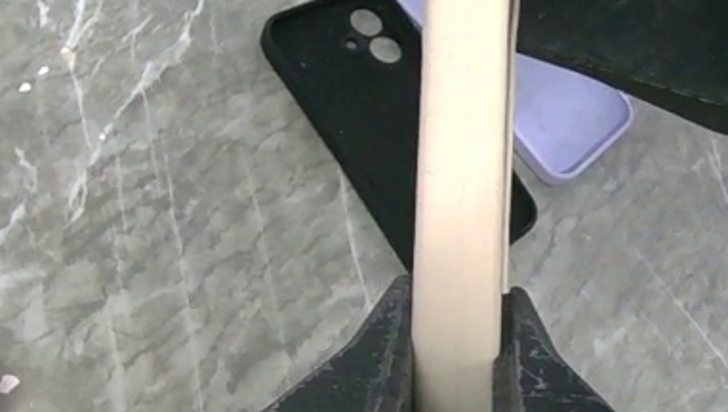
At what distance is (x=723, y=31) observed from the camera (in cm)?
17.9

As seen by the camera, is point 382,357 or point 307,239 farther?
point 307,239

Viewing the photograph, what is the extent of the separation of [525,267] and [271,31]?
16.5 centimetres

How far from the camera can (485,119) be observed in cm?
10.9

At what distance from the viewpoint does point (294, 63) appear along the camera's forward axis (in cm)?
39.9

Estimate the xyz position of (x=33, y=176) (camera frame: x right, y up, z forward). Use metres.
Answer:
(-0.129, 0.012, 0.351)

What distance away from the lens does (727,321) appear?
420 millimetres

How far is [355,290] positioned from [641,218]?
0.168 m

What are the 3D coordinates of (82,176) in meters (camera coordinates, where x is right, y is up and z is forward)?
(-0.112, 0.012, 0.356)

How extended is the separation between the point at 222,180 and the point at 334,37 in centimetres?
9.5

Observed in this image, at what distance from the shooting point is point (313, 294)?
363 mm

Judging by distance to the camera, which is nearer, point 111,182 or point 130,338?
point 130,338

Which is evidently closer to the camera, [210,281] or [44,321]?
[44,321]

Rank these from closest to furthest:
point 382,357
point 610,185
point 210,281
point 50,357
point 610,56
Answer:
1. point 382,357
2. point 610,56
3. point 50,357
4. point 210,281
5. point 610,185

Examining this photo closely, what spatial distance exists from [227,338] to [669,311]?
0.224m

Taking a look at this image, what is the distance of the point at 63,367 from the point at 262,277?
8.1 cm

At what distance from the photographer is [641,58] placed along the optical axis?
0.181m

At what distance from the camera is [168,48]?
39.0cm

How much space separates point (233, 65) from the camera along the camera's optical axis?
396 mm

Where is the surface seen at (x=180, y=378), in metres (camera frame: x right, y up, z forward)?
(-0.070, -0.067, 0.335)

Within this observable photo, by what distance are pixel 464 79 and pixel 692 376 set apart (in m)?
0.345

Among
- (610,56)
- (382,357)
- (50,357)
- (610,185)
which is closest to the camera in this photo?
(382,357)

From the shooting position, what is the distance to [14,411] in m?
0.316
